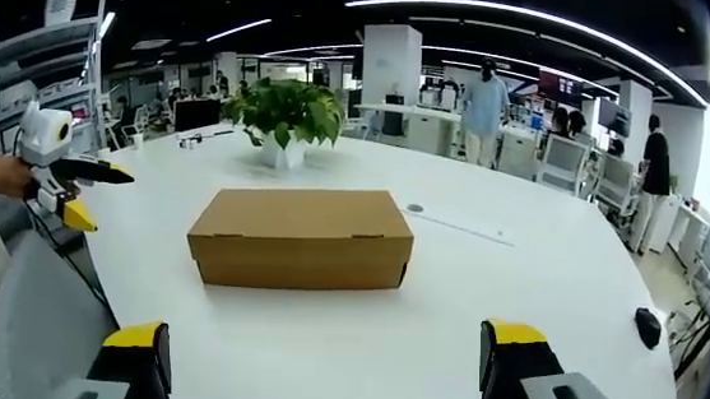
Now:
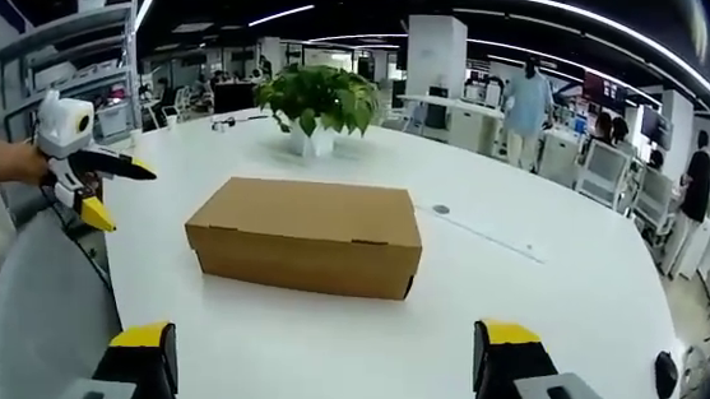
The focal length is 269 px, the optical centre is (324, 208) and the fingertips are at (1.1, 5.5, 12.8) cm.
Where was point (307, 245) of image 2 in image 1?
[308, 245]
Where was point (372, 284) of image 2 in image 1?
[368, 276]
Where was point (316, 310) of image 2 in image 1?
[314, 306]
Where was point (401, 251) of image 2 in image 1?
[394, 242]
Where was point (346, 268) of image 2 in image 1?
[343, 263]
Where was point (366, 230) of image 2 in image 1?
[357, 227]
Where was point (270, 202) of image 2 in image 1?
[267, 209]
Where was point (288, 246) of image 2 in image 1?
[290, 248]
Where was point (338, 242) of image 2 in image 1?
[338, 239]
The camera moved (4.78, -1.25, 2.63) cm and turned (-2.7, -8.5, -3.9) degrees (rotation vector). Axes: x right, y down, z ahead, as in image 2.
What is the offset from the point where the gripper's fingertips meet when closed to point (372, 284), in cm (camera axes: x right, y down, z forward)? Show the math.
Match in image 1: (368, 276)
Lens distortion: small
With the camera's turn undone = (368, 276) rotated by (2.7, 8.5, 3.9) degrees = (405, 269)
Disparity in x = 405 - 372 = 33 px
Pixels from centre = 405 - 324 = 81 px
Depth = (focal length × move right - pixels from centre × move ahead) / disparity = (269 × 4.78 - 81 × 2.63) / 33 = (1285.82 - 213.03) / 33 = 1072.79 / 33 = 32.5 cm
Right of the camera ≈ 6.2 cm
Down from the camera ≈ 9.6 cm
Offset = (right, down, depth) - fingertips = (6.2, 9.6, 32.5) - (1.1, 5.5, 12.8) = (5.1, 4.1, 19.7) cm
If I closed now, would that point be between the fingertips? no
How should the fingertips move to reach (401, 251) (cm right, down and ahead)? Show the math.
Match in image 1: (394, 242)
Lens distortion: small
With the camera's turn undone = (394, 242) rotated by (2.7, 8.5, 3.9) degrees = (436, 237)
Disparity in x = 436 - 401 = 35 px
Pixels from centre = 436 - 324 = 112 px
Depth = (focal length × move right - pixels from centre × move ahead) / disparity = (269 × 4.78 - 112 × 2.63) / 35 = (1285.82 - 294.56) / 35 = 991.26 / 35 = 28.3 cm
Right of the camera ≈ 8.4 cm
Down from the camera ≈ 4.7 cm
Offset = (right, down, depth) - fingertips = (8.4, 4.7, 28.3) - (1.1, 5.5, 12.8) = (7.3, -0.8, 15.5) cm
If I closed now, would that point be between the fingertips? no
